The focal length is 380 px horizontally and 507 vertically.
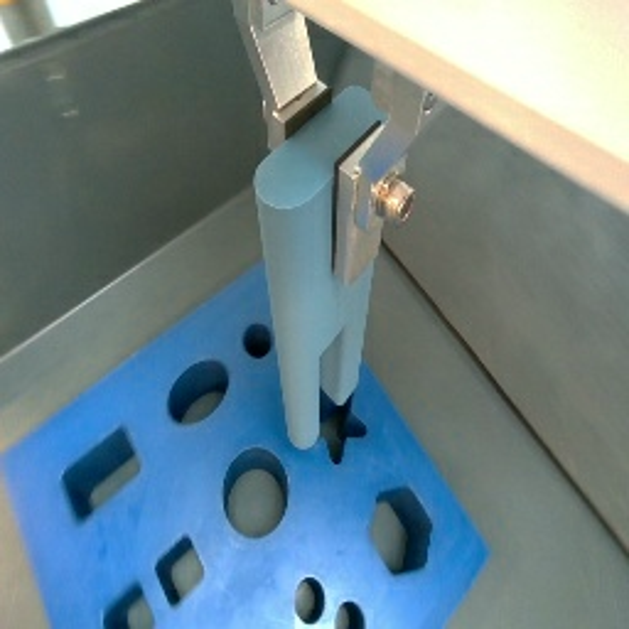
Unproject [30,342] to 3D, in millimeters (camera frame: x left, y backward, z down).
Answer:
(233, -320, 18)

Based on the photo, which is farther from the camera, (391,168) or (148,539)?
(148,539)

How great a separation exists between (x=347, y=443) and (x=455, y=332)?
165mm

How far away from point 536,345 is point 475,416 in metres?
0.070

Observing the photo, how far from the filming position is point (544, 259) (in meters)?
0.323

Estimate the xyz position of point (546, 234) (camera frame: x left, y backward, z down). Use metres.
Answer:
(-0.202, -0.321, -0.050)

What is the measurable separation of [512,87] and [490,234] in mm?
310

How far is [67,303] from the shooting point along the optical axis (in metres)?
0.330

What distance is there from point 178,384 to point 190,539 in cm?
8.1

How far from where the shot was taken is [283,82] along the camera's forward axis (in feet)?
0.408

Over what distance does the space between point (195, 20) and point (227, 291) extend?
0.530ft

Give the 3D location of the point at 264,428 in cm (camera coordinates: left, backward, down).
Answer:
(3.0, -26.6, 6.0)

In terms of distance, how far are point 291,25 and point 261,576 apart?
0.723 feet

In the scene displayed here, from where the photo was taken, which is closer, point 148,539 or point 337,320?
point 337,320

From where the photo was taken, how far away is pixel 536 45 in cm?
6.3

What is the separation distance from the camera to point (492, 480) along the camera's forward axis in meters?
0.322

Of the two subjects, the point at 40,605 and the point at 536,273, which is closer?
the point at 40,605

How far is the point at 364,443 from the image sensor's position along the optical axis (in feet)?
0.887

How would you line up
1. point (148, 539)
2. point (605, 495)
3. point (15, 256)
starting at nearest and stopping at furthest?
point (148, 539), point (15, 256), point (605, 495)

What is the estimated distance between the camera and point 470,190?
350mm

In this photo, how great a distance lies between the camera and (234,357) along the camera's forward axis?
28.4cm

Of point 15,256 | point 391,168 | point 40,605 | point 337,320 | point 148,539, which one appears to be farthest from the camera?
point 15,256

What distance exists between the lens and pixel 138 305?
1.129 ft
